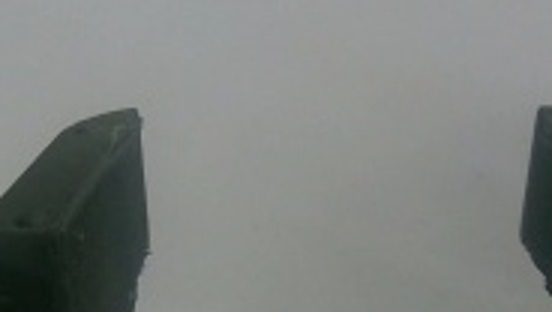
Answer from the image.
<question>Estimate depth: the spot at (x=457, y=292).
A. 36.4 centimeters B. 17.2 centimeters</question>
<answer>B</answer>
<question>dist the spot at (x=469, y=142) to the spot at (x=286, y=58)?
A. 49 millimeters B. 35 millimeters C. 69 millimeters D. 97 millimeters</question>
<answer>C</answer>
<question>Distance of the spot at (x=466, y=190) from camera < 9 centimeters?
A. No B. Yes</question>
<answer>A</answer>
